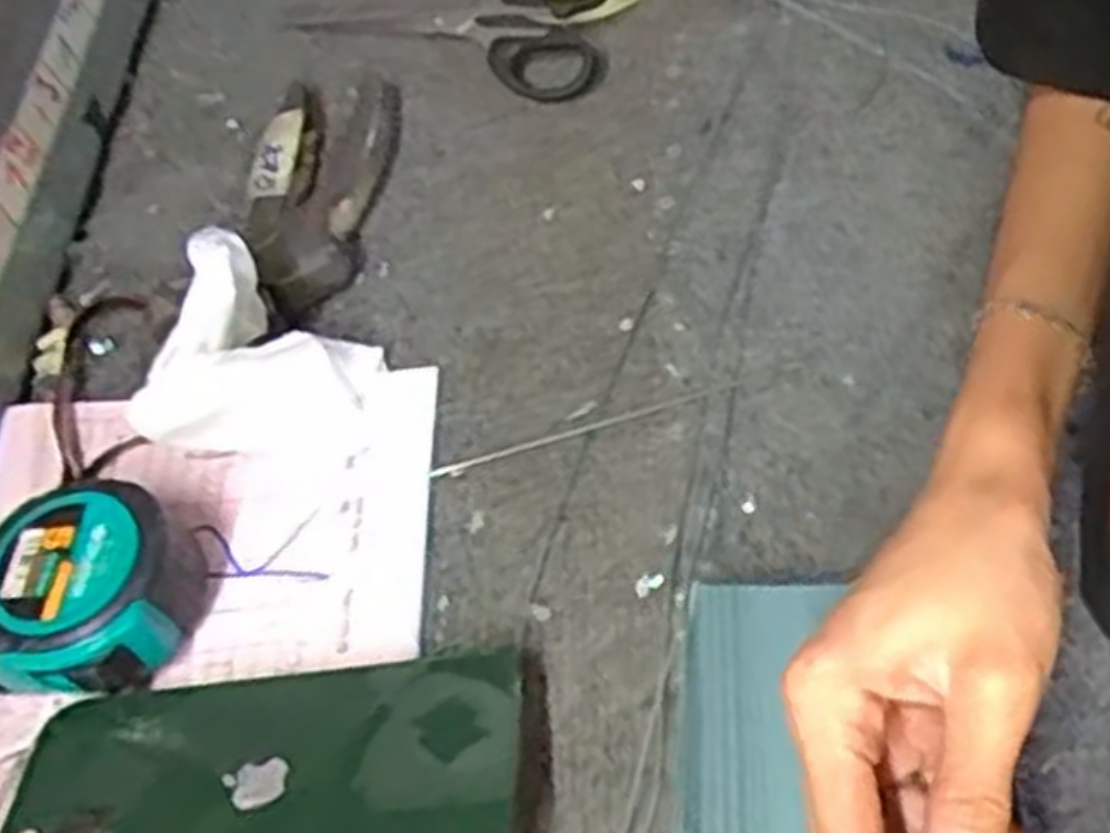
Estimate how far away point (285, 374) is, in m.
0.40
